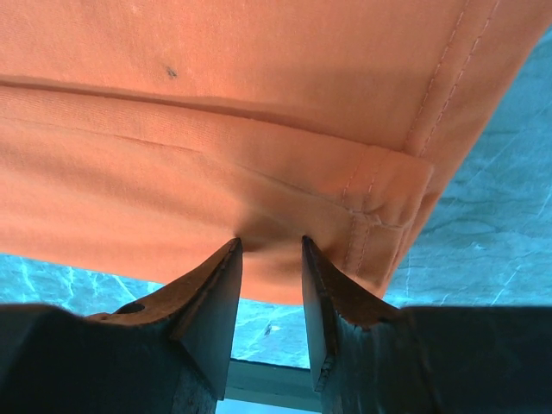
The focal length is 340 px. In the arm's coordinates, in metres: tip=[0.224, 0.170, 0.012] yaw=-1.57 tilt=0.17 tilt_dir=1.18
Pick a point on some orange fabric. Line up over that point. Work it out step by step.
Orange fabric: at (171, 127)
Going straight down, the gripper lands at: (271, 244)
Offset right in the image ≈ -0.031 m
Offset up in the image ≈ 0.058 m
Image right, in the arm's axes = (cos(yaw), sin(yaw)) = (cos(-1.57), sin(-1.57)) = (0.001, -1.000)
Image up, in the arm's axes = (-sin(yaw), cos(yaw)) = (1.000, 0.001)
Move = offset right × image right + offset up × image up = -0.031 × (0.001, -1.000) + 0.058 × (1.000, 0.001) = (0.058, 0.031) m
New position = tip + move = (0.224, 0.170) + (0.058, 0.031) = (0.282, 0.201) m
Length of the move = √(0.058² + 0.031²) = 0.066 m
Lined up already (within 0.02 m)? 0.066 ≥ 0.02, so no
